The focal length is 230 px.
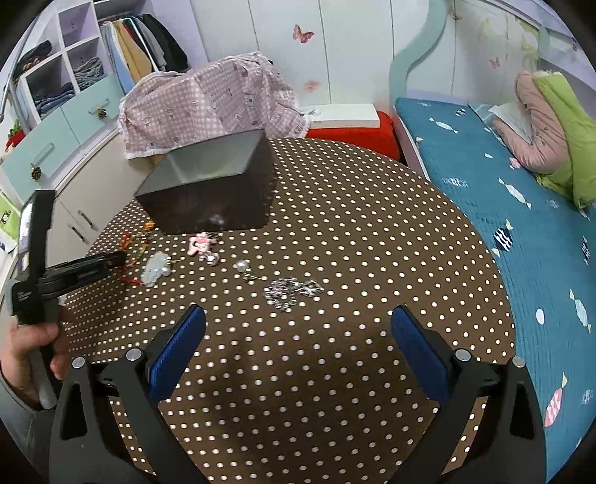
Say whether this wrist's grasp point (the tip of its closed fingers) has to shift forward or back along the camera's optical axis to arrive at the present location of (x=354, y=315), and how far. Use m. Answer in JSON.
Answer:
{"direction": "forward", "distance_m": 0.030}

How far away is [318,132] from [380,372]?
46.28 inches

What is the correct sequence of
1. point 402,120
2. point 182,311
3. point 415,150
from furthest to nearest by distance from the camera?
1. point 402,120
2. point 415,150
3. point 182,311

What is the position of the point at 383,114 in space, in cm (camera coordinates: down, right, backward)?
(-78.3, 52.0, -117.9)

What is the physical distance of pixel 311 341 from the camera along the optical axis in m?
0.153

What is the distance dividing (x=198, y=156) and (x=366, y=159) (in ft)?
0.674

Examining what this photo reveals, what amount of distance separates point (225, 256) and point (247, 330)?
0.262 feet

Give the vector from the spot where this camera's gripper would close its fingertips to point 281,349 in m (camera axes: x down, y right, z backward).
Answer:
(0.040, -0.013, -0.024)

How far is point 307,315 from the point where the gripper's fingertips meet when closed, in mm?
42

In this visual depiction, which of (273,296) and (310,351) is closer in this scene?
(310,351)

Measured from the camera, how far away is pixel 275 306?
175 millimetres

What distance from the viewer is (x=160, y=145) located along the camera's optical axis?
0.838 metres

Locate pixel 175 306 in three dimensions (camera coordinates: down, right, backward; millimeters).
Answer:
(59, -115, -189)

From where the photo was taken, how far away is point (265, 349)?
15.5 cm

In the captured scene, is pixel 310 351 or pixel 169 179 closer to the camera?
pixel 310 351

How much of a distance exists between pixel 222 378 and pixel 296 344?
6.3 cm

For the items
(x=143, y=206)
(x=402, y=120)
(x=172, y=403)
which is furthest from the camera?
(x=402, y=120)

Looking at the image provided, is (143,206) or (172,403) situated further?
(143,206)

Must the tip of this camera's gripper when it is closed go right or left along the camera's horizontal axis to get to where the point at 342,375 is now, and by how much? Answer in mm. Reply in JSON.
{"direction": "right", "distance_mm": 29}

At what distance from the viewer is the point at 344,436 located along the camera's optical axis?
10.6cm

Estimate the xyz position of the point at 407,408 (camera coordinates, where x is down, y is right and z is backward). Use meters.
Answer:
(0.108, 0.071, -0.108)

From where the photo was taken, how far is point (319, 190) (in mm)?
253

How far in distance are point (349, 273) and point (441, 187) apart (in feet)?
2.057

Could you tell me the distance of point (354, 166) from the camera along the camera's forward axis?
272 millimetres

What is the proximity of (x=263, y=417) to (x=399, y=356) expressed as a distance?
0.102 m

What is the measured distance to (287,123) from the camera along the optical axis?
3.589 ft

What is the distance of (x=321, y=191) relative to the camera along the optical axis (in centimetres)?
25.0
